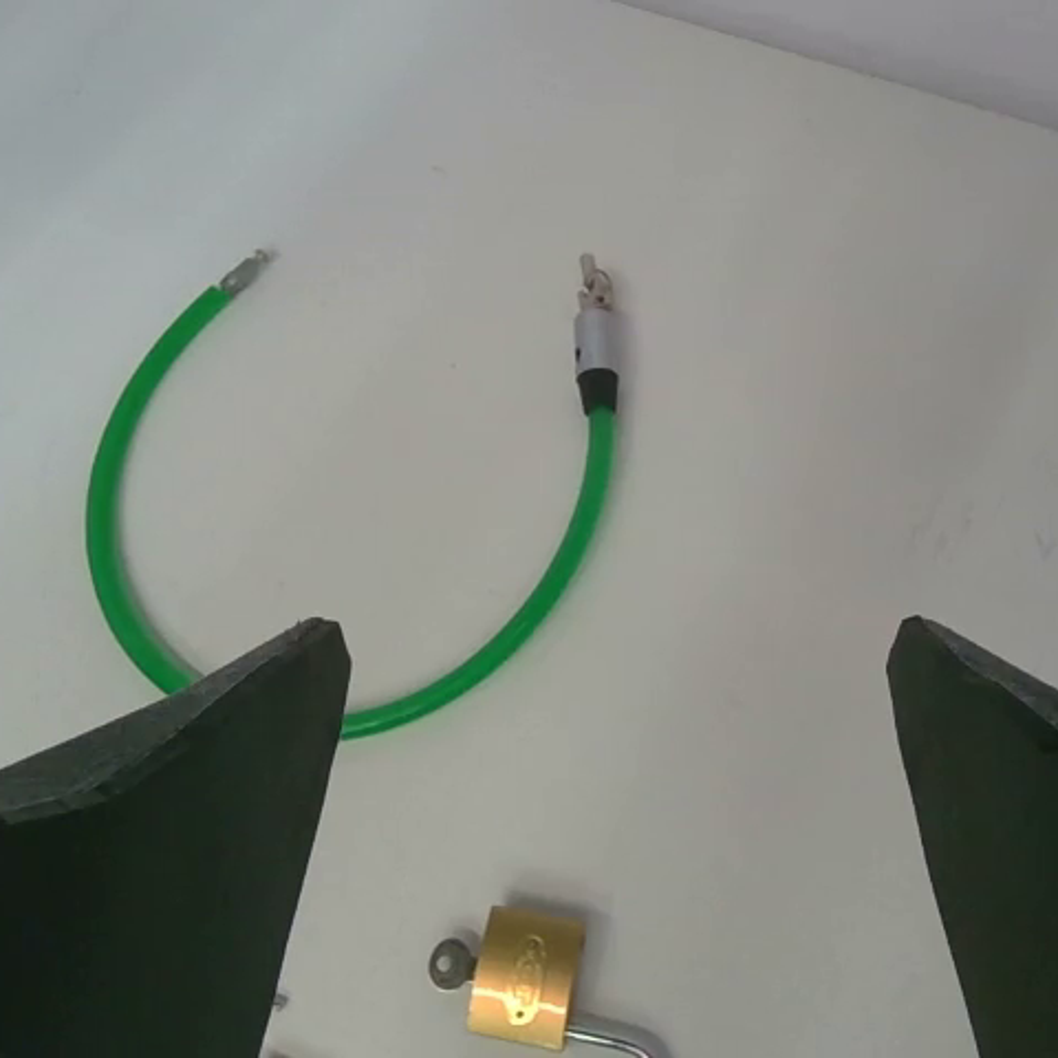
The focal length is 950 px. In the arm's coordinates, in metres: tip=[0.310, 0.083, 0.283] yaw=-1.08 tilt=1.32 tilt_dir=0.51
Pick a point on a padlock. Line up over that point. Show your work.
Padlock: pixel (521, 970)
Going straight down, the gripper lands at: (694, 843)
Offset right in the image ~ -0.069 m
Offset up in the image ~ -0.049 m
Image right, in the arm's axes = (cos(yaw), sin(yaw)) = (cos(-1.08), sin(-1.08)) = (0.471, -0.882)
Image up, in the arm's axes = (-sin(yaw), cos(yaw)) = (0.882, 0.471)
Move = offset right * image right + offset up * image up = -0.069 * (0.471, -0.882) + (-0.049) * (0.882, 0.471) = (-0.076, 0.038) m
Target = tip + move = (0.310, 0.083) + (-0.076, 0.038) = (0.234, 0.121) m
Distance to move = sqrt((-0.076)**2 + 0.038**2) = 0.085 m
Lined up before moving (within 0.02 m)? 0.085 >= 0.02, so no
